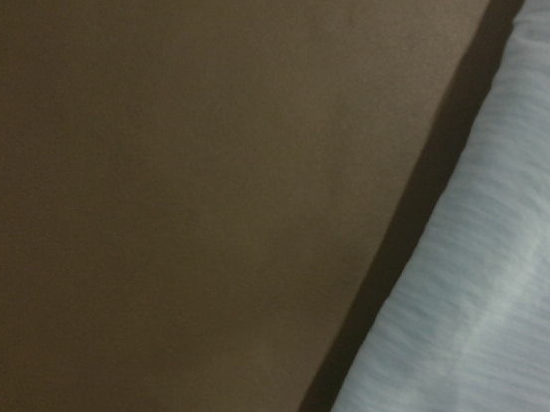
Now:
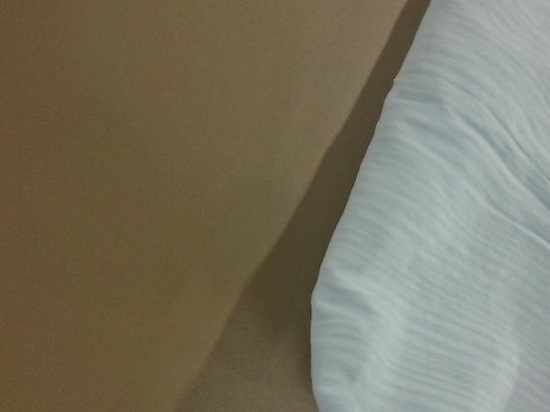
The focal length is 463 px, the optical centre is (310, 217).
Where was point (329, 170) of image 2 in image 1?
[435, 136]
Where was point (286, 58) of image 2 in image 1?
out of view
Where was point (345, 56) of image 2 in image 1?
out of view
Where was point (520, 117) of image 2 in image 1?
out of view
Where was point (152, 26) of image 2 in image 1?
out of view
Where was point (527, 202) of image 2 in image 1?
out of view
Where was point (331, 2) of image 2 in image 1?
out of view
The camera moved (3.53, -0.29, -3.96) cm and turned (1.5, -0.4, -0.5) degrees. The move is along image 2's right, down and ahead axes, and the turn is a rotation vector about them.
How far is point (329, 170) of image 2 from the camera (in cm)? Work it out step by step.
Same point in image 1: (435, 136)
Lens distortion: small
With the camera's turn undone = (435, 136) rotated by (-1.5, 0.4, 0.5) degrees = (439, 149)
Shift in x = 439 - 329 = 110 px
Pixels from centre = 439 - 310 = 129 px
Depth = (focal length × move right - pixels from centre × move ahead) / shift = (463 × 3.53 - 129 × (-3.96)) / 110 = (1634.39 - (-510.84)) / 110 = 2145.23 / 110 = 19.5 cm
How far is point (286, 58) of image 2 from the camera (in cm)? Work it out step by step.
Same point in image 1: out of view, so can't triangulate
Depth by eye ≈ 18.8 cm
